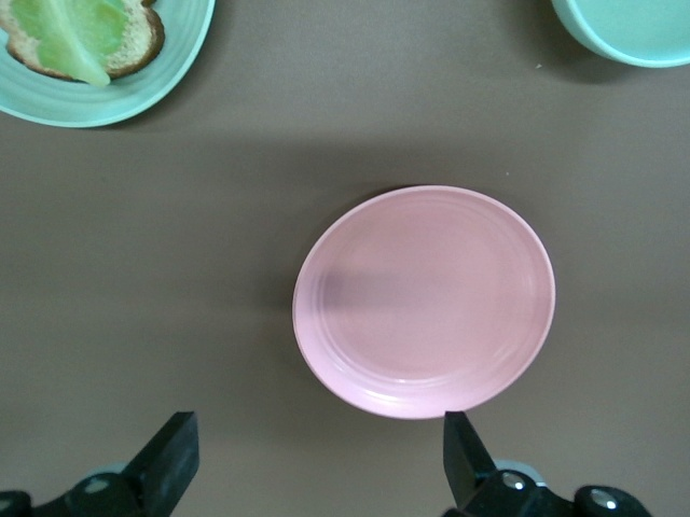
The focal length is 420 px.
Operator: What's the distance to pixel [281, 246] from the camera position?
[1] 8.0 inches
[2] 12.6 inches
Robot: [2] 12.6 inches
Operator: What's the distance to pixel [532, 139] from the camera position?
[1] 18.9 inches
[2] 50.3 inches
[3] 11.6 inches
[4] 30.8 inches
Robot: [3] 11.6 inches
Operator: What's the distance to pixel [44, 444] from the camera position?
[1] 15.2 inches
[2] 30.7 inches
[3] 7.5 inches
[4] 61.9 inches
Robot: [1] 15.2 inches
Operator: What's the distance to pixel [102, 163] from the camera position?
[1] 11.6 inches
[2] 5.3 inches
Robot: [1] 11.6 inches
Operator: What's the distance to pixel [208, 340] from the camera position?
[1] 13.7 inches
[2] 7.7 inches
Robot: [1] 13.7 inches
Operator: What's the distance to pixel [403, 281] from the camera position?
[1] 22.2 inches
[2] 13.0 inches
[3] 7.6 inches
Robot: [2] 13.0 inches
Operator: Could you estimate how far pixel [110, 239] is from the camera?
[1] 12.4 inches
[2] 27.1 inches
[3] 59.3 inches
[4] 5.7 inches
Robot: [1] 12.4 inches
Operator: What distance separates pixel [44, 444] from pixel [403, 281]?
[1] 9.2 inches
[2] 14.4 inches
[3] 5.8 inches
[4] 22.6 inches
Robot: [2] 14.4 inches
